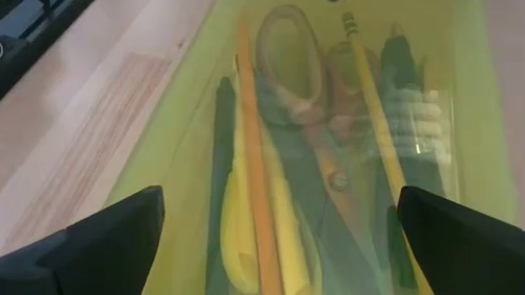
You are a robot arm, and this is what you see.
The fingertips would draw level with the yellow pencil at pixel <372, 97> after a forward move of 0.095m.
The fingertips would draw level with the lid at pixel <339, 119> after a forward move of 0.083m.
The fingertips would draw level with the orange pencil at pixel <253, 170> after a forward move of 0.056m.
